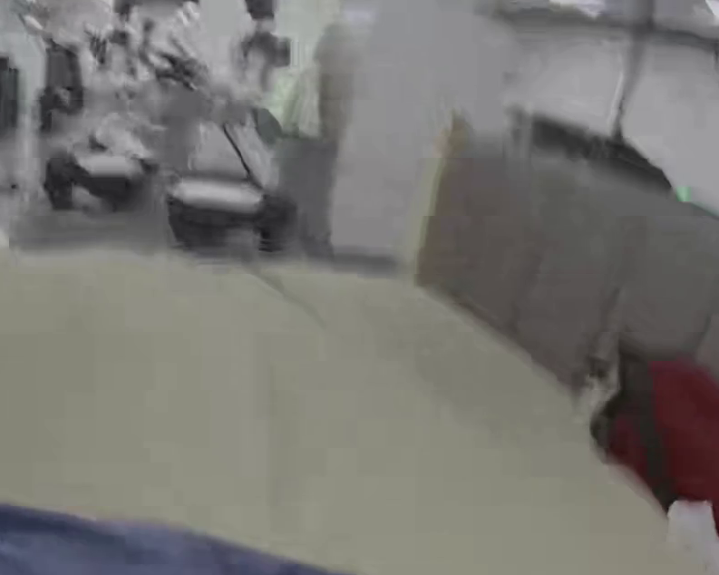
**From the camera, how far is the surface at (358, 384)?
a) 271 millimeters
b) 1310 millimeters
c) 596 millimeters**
c)

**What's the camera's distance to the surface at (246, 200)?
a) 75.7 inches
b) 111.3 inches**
b)

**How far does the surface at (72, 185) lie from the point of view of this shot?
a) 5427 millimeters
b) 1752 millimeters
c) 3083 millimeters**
c)

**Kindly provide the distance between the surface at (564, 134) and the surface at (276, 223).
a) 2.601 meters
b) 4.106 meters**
a)

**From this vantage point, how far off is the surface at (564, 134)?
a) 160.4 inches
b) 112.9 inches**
a)

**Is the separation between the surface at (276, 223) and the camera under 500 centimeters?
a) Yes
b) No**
a)

